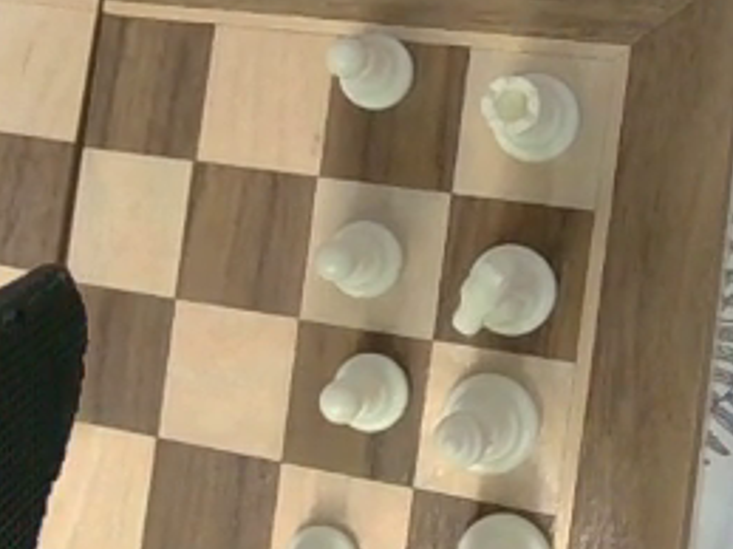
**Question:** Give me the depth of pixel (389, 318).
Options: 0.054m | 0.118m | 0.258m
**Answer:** 0.258m

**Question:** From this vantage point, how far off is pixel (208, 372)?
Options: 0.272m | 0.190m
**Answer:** 0.272m

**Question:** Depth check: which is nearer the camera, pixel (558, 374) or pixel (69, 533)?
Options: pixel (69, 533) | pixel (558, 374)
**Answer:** pixel (558, 374)

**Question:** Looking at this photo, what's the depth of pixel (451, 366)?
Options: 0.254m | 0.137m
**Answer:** 0.254m

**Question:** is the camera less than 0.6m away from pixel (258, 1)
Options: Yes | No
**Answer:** Yes

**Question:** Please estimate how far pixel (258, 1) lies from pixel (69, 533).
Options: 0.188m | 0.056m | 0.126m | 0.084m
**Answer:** 0.126m

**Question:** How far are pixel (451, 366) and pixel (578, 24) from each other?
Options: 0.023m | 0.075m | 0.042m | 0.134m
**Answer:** 0.075m

